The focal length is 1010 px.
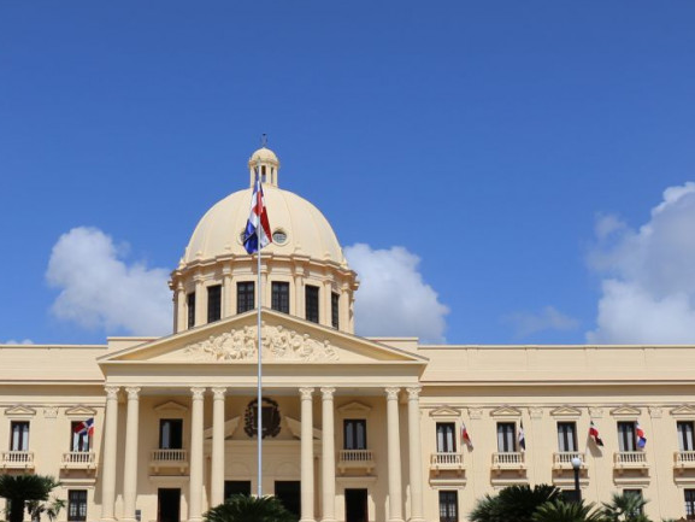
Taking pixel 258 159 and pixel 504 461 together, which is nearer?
pixel 504 461

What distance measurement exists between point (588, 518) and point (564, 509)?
7.87 ft

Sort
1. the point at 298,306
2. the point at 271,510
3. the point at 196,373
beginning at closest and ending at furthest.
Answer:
the point at 271,510, the point at 196,373, the point at 298,306

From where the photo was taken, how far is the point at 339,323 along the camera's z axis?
187 ft

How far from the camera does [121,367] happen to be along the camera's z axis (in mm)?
45546

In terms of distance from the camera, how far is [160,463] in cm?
4803

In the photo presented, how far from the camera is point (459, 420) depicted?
166 ft

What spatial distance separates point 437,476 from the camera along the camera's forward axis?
162ft

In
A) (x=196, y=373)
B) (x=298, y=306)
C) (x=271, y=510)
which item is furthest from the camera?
(x=298, y=306)

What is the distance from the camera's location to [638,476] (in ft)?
163

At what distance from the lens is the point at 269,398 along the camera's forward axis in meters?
49.0

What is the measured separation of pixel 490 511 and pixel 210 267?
26623mm

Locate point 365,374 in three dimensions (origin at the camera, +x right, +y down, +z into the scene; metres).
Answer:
(0.80, 5.21, 46.16)

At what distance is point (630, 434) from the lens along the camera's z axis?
5066 cm

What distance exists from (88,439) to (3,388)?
5.45 m

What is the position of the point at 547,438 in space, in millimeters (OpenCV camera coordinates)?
(9897, 8829, 50336)

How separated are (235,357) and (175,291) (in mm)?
13375

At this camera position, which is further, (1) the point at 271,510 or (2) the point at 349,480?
(2) the point at 349,480

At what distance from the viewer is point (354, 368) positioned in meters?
46.1

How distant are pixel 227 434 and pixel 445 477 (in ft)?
35.8

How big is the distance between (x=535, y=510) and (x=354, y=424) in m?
20.0

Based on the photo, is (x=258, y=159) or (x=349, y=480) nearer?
(x=349, y=480)

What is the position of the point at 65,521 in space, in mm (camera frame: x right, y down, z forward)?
(-13546, 12499, 47248)
